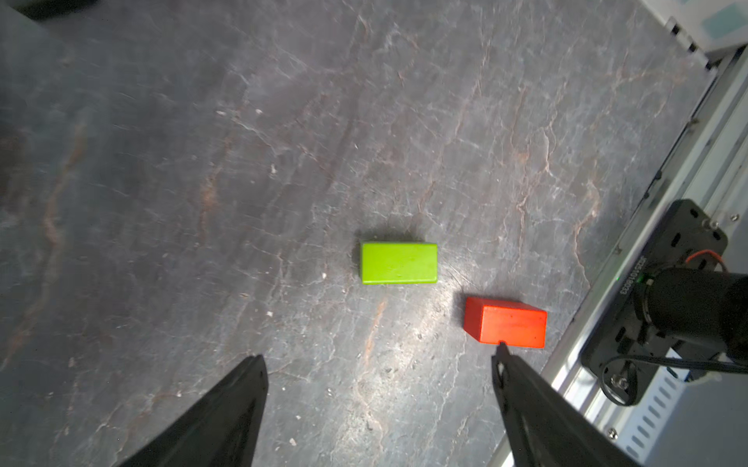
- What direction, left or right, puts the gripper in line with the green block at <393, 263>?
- Right.
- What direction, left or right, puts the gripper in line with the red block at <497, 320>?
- Right.
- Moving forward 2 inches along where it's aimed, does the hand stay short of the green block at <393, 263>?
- Yes.
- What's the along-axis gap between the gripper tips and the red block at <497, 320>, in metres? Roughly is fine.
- 0.10 metres.
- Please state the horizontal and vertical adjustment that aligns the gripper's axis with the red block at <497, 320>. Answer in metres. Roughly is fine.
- Right 0.10 metres / down 0.07 metres.
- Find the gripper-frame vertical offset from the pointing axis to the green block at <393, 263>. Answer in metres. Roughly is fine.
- Down 0.03 metres.
